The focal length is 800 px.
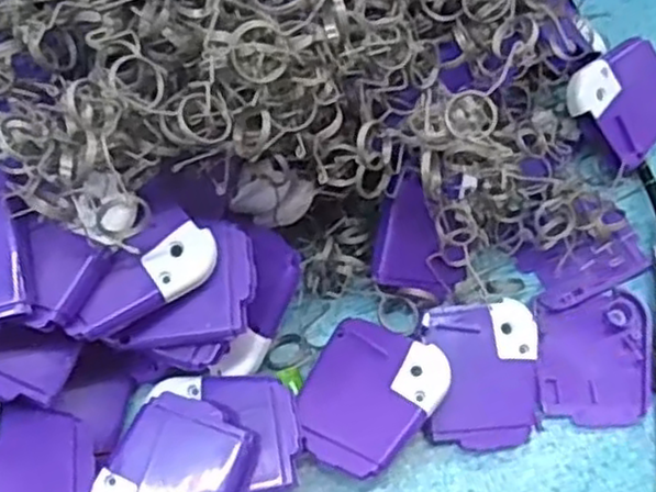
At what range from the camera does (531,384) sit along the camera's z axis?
1.138 feet

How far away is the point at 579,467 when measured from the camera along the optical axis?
1.120ft

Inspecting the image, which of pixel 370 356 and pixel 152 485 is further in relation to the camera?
pixel 370 356

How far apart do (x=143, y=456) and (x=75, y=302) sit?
0.220 feet

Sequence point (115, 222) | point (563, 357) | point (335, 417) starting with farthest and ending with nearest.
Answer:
point (563, 357) → point (335, 417) → point (115, 222)

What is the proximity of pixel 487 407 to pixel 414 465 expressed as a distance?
1.55 inches

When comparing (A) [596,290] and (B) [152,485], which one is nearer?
(B) [152,485]

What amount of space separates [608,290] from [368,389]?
12.7 centimetres

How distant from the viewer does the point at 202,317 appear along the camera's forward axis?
30.3 centimetres

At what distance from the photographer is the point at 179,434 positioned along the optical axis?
1.002 feet

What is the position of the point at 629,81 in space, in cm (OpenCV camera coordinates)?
(14.5, -7.9, 38.6)

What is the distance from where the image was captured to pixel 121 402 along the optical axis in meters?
0.332

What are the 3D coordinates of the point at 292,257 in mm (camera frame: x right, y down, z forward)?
(-15, 5, 333)

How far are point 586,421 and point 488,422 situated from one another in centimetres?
4.5

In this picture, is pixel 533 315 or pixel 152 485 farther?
pixel 533 315

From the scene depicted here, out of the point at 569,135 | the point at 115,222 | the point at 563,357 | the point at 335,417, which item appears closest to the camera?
the point at 115,222

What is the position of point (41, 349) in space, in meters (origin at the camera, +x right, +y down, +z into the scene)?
(-0.108, 0.039, 0.299)

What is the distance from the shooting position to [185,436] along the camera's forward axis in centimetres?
30.4

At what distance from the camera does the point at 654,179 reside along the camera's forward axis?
0.395 metres

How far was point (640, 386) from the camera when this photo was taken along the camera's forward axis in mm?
352

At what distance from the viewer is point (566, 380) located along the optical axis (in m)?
0.353

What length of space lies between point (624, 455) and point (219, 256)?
0.635 ft

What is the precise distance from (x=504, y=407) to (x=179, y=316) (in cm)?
14.4
